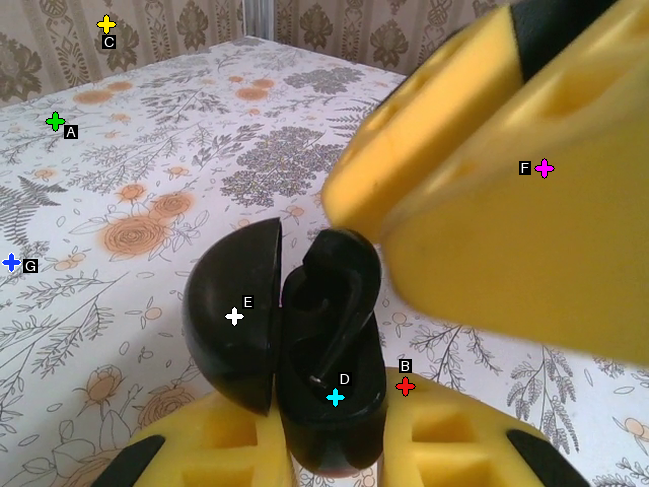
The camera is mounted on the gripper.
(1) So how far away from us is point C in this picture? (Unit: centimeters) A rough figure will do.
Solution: about 51 centimetres
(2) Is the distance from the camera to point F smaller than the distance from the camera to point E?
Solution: yes
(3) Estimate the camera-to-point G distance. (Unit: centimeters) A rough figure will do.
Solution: about 25 centimetres
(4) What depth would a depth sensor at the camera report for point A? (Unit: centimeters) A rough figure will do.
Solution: about 40 centimetres
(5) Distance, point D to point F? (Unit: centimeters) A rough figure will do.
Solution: about 5 centimetres
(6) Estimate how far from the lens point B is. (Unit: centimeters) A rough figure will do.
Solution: about 8 centimetres
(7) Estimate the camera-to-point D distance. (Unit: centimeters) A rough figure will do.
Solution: about 7 centimetres
